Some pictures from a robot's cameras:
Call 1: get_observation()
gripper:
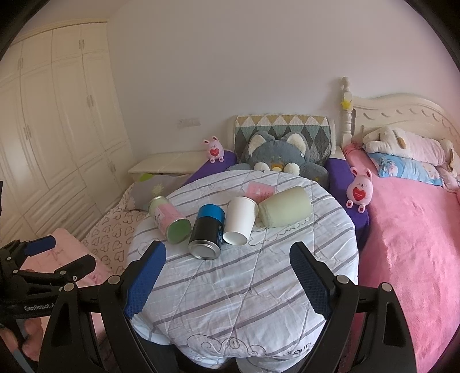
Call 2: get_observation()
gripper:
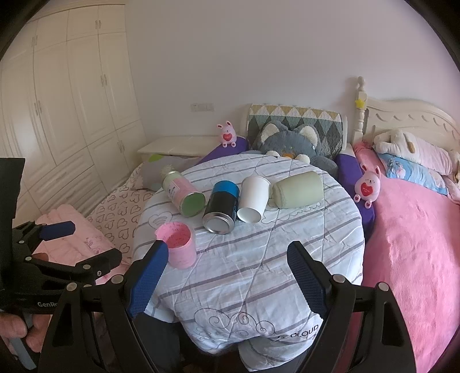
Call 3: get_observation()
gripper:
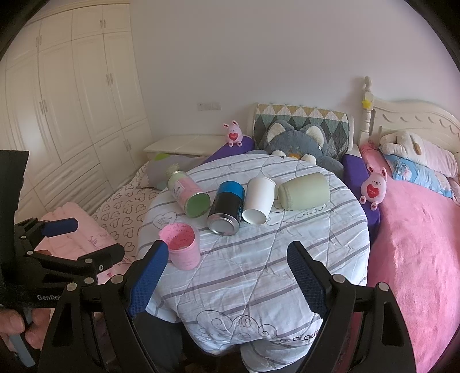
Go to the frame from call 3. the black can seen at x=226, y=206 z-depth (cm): 34.3
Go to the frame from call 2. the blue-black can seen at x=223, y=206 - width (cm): 6.2
